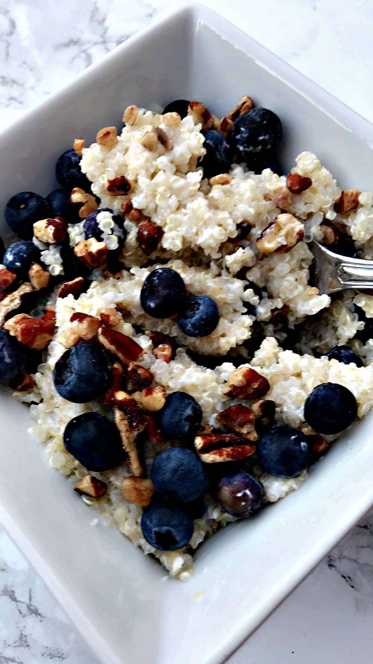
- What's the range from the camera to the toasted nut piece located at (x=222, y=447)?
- 22.5 cm.
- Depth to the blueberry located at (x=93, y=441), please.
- 22.2 cm.
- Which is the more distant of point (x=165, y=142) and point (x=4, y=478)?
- Point (x=165, y=142).
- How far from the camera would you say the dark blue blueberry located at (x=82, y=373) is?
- 22.4 cm.
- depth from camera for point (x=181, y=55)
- 27.5 cm.
